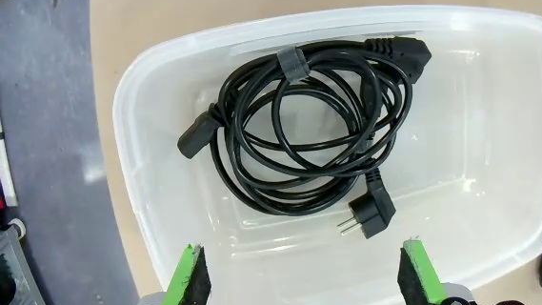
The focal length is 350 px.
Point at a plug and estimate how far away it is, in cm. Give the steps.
Location: (373, 210)
Endpoints: (355, 199), (390, 219)
Size in pixels = √((390 - 355)² + (219 - 199)²) = 40 px
Physical size ≈ 3.5 cm
Depth = focal length · physical size / size in pixels = 350 · 3.5 / 40 = 30.6 cm
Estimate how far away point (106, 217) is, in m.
1.166
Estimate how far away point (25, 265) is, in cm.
103.4
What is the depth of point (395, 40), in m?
0.242
